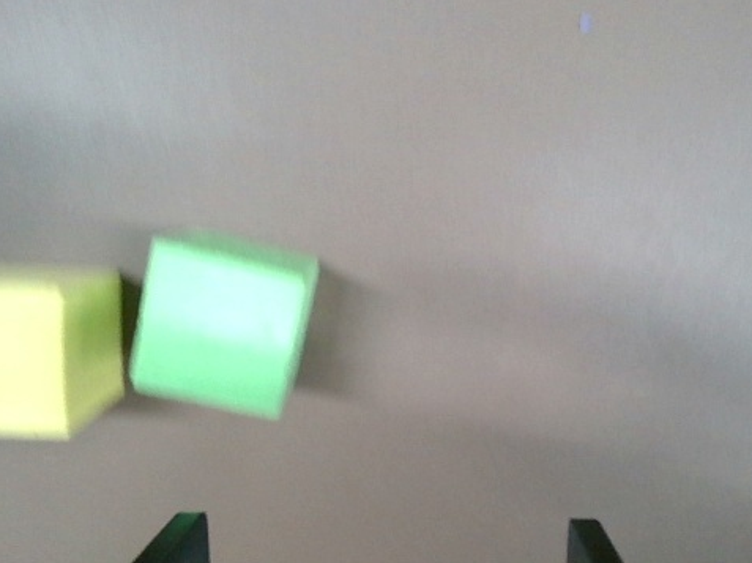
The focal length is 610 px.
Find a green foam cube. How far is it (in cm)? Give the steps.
Location: (224, 311)
Edges: (140, 306), (303, 338)
Size in pixels = sqrt((303 - 140)^2 + (338 - 306)^2) = 166 px
True size: about 6.5 cm
Distance from the camera = focal length * true size / size in pixels = 610 * 6.5 / 166 = 23.9 cm
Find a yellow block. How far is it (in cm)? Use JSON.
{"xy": [18, 343], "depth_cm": 24.0}
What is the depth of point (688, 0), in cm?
29.2
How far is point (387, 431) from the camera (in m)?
0.32
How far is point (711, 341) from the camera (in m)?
0.33
